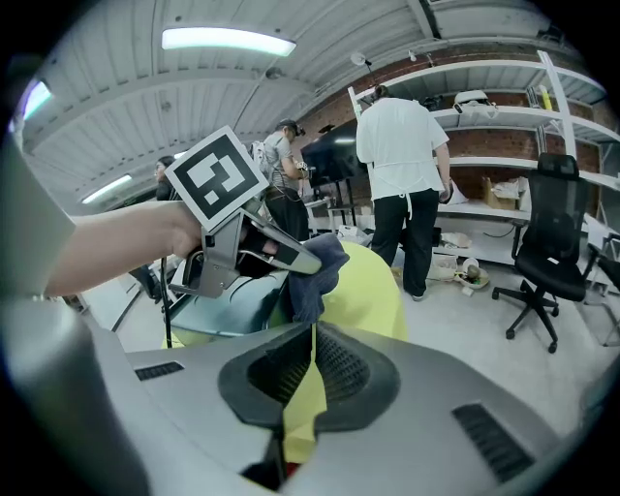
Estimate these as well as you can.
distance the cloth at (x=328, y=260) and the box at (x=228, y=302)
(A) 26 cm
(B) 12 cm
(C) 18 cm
C
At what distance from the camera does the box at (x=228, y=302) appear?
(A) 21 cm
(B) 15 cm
A
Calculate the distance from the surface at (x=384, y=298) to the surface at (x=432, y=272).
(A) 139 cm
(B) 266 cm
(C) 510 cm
A
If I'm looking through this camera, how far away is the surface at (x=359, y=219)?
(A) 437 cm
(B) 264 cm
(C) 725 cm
B
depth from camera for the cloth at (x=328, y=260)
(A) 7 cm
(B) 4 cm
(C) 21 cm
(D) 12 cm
C
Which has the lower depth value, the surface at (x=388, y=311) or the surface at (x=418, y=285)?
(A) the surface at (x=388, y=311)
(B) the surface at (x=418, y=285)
A
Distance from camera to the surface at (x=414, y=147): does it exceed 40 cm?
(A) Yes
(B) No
A
